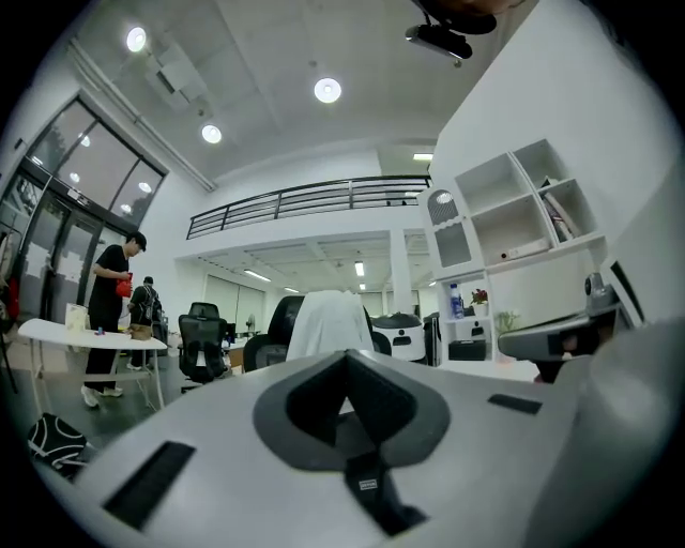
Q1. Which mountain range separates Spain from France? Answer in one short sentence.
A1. The Pyrenees separate Spain from France.

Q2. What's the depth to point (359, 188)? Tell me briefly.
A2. Its depth is about 303 cm.

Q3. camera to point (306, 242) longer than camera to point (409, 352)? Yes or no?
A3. Yes

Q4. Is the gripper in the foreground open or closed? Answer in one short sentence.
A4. The gripper looks closed, with its dark fingers meeting at the tips.

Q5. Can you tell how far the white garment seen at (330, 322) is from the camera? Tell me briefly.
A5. 50 cm or so.

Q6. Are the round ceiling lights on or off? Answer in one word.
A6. On

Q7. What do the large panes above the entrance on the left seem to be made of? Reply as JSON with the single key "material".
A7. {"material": "glass"}

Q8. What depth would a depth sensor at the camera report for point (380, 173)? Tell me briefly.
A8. Around 313 cm.

